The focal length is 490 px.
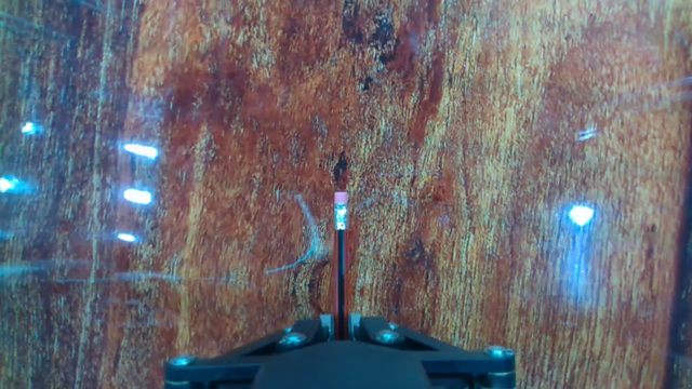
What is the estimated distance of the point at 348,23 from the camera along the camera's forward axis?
304 mm

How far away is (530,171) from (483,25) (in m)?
0.093

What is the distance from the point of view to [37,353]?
1.061 feet

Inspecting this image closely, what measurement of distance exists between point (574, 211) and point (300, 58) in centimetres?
19.4

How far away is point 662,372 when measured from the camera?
0.973 ft

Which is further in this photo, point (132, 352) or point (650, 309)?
point (132, 352)

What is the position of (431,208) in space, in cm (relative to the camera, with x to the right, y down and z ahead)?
(5.1, 1.1, 30.4)

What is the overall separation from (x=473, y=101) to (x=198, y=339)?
9.09 inches

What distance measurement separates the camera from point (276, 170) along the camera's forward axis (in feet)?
1.018

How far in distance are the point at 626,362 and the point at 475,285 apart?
101 mm

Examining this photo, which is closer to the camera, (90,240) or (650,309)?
(650,309)

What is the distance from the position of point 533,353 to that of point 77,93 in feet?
1.093

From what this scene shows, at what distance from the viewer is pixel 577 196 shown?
300mm

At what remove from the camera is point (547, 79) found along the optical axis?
0.979 feet

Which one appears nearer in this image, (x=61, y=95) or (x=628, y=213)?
(x=628, y=213)

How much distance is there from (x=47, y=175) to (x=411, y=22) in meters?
0.254

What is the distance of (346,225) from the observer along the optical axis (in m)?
0.305

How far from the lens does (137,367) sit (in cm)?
32.0

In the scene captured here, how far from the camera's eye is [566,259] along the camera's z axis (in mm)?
302

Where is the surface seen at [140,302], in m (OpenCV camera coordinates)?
(-0.136, 0.072, 0.317)

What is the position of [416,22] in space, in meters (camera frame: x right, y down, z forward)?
(0.041, -0.104, 0.301)
